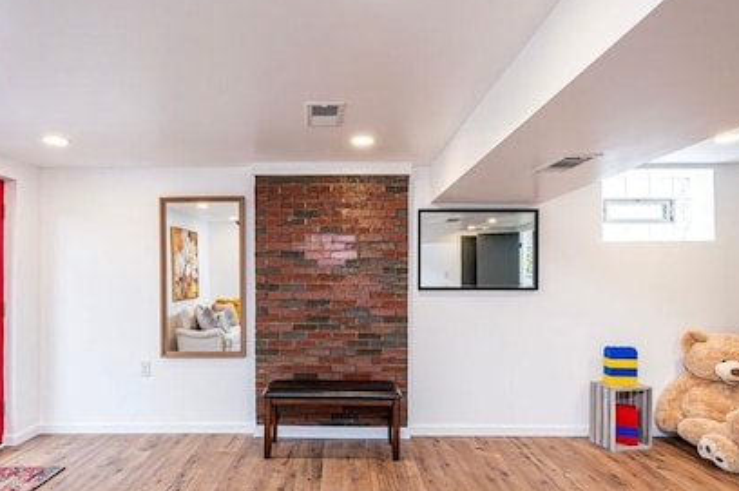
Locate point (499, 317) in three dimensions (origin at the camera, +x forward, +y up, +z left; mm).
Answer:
(4210, -620, -1067)

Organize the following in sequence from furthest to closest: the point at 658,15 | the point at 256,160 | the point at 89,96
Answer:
the point at 256,160 > the point at 89,96 > the point at 658,15

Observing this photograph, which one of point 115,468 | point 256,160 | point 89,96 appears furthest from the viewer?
point 256,160

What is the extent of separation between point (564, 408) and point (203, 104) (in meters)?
3.63

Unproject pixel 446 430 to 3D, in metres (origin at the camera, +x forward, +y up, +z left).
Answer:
(4.13, -1.56, -0.63)

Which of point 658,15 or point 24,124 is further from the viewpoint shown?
point 24,124

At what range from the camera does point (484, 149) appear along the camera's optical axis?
2.60 metres

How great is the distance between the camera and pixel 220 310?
4.19 m

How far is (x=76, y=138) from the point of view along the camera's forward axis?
3.24 m

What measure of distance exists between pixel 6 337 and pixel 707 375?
5498 millimetres

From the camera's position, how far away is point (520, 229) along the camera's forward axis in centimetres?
428

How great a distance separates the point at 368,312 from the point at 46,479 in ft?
8.44

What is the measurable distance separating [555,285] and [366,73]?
9.00 ft

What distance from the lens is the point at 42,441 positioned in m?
3.75

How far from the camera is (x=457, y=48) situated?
2060 mm

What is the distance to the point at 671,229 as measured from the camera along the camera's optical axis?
4.37 metres

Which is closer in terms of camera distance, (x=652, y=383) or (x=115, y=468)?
(x=115, y=468)

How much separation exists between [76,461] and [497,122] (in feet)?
11.8

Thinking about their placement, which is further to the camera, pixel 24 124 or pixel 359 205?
pixel 359 205

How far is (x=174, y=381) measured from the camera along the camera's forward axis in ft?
13.4

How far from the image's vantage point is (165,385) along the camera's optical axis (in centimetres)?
406

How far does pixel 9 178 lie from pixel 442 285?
142 inches

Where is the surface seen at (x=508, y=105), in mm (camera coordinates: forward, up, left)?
(2251, 603, -594)
